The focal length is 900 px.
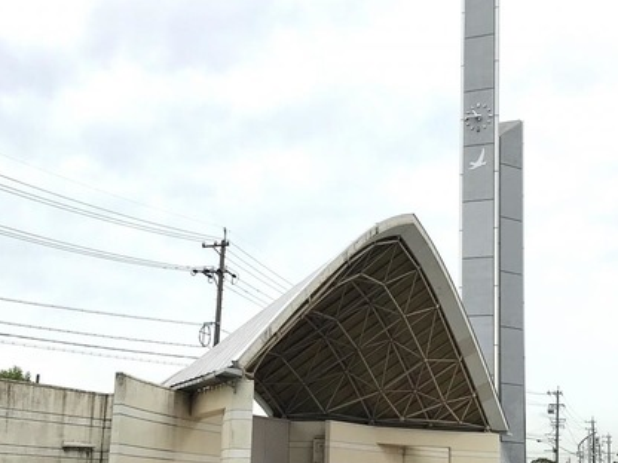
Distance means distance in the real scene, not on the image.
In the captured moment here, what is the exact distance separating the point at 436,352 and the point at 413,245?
784cm

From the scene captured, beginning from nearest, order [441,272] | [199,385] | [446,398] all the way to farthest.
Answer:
1. [199,385]
2. [441,272]
3. [446,398]

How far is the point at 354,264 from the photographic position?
32271 mm

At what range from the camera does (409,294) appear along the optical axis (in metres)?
35.9

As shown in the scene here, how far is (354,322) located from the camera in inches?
1498

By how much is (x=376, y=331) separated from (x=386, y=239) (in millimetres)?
7257

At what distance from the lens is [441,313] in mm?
35889

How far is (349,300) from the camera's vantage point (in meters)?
36.4

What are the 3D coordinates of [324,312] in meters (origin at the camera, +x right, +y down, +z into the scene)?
(0.64, 3.31, 36.48)

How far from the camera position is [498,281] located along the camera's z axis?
143ft

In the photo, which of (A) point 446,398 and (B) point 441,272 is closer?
(B) point 441,272

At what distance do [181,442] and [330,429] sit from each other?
9376 millimetres

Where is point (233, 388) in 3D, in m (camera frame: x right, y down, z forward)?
(-2.28, 4.76, 27.01)

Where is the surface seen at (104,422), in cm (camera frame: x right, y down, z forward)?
(-769, 719, 3340)

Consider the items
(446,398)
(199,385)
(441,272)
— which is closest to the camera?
(199,385)

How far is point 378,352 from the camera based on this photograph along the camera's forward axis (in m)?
39.7

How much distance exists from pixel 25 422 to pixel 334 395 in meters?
15.8

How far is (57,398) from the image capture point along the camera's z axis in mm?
32285

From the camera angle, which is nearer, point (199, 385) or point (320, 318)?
point (199, 385)

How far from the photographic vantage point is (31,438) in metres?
31.1

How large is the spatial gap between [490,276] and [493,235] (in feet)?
6.67

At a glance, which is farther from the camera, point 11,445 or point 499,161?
point 499,161

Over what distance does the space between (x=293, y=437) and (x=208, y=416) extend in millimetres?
10466
